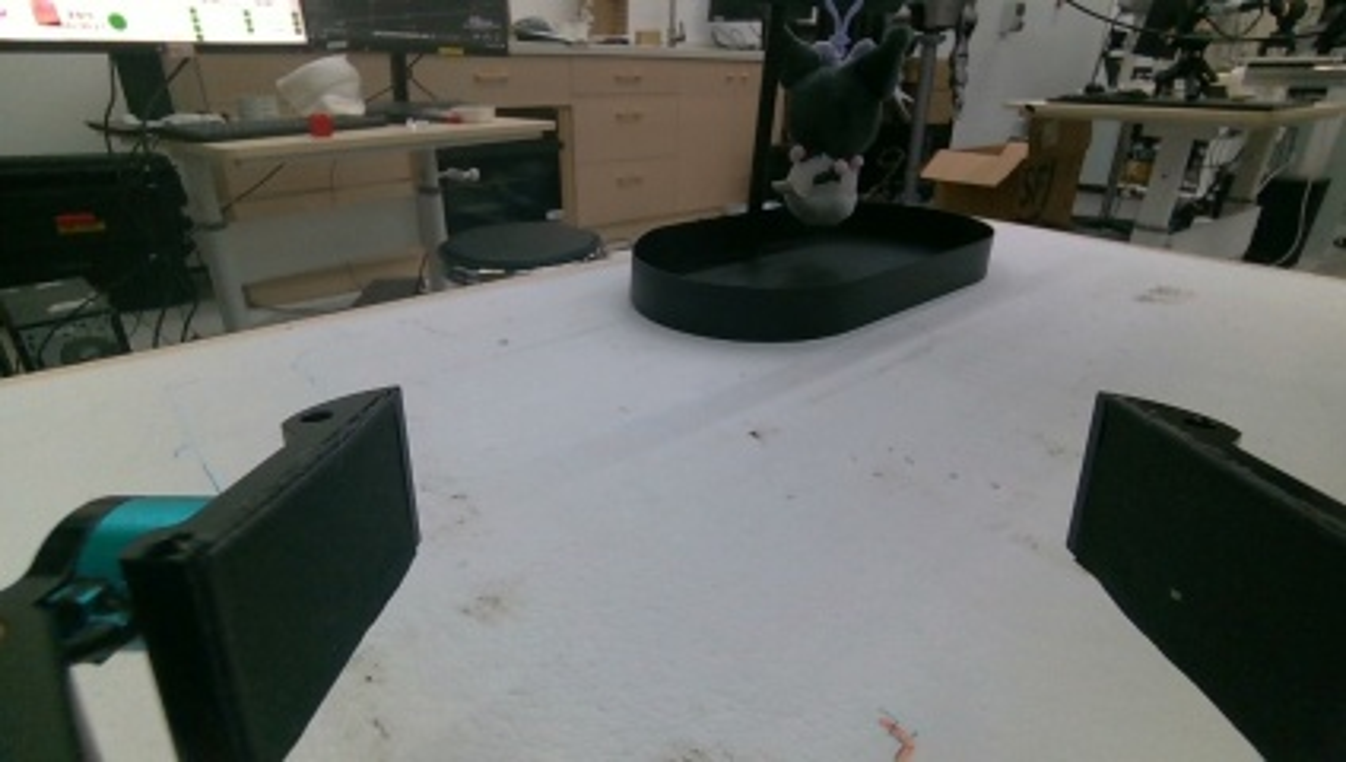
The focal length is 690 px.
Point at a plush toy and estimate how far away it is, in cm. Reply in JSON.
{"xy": [839, 84], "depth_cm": 44.1}
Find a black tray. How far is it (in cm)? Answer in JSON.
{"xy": [779, 293], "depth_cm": 35.6}
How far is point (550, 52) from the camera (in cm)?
248.0
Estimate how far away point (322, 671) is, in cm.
7.1
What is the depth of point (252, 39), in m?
1.44
